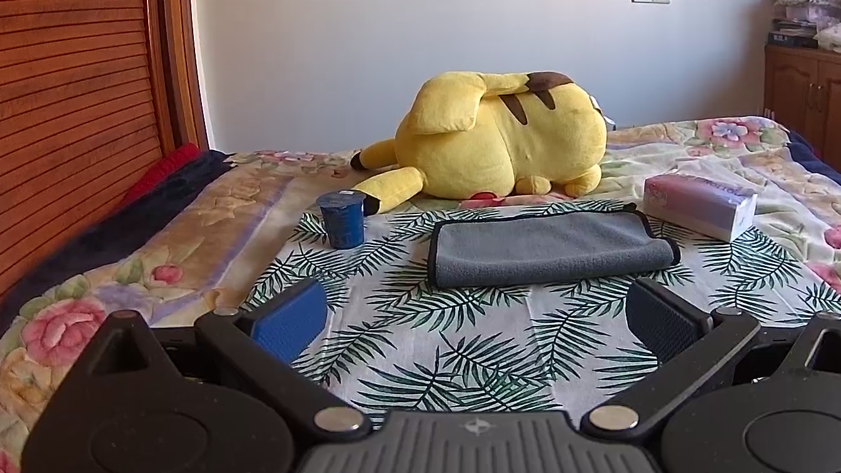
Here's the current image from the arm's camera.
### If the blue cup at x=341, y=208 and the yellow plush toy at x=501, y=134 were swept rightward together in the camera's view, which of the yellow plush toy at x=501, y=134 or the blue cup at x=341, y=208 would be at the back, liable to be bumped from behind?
the blue cup

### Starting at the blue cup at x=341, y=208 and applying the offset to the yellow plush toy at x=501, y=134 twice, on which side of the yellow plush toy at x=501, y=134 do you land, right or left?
right

